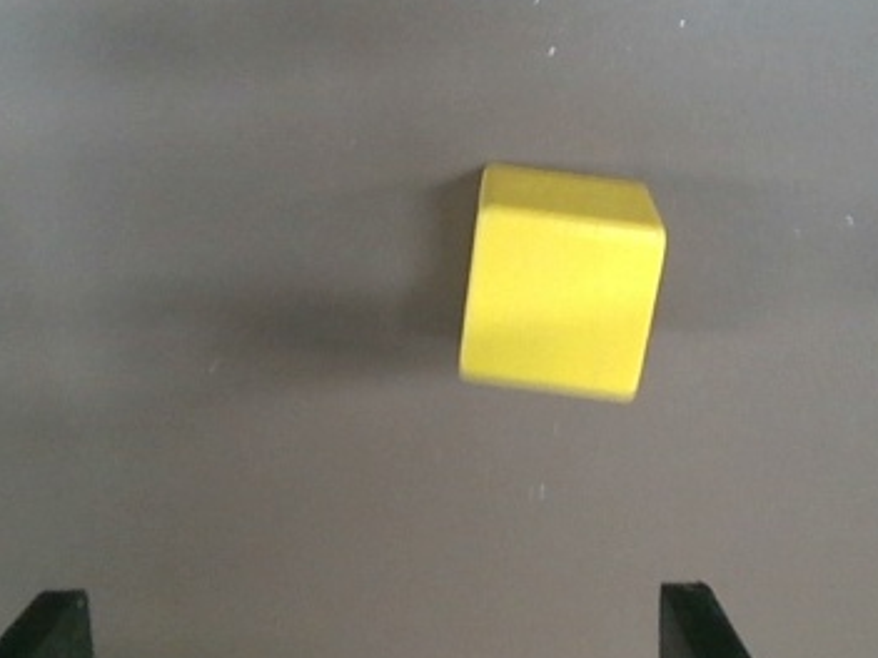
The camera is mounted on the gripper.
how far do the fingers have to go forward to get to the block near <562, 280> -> 10.1 centimetres
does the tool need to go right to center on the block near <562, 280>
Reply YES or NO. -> YES
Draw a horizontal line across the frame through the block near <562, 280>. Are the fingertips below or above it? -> below
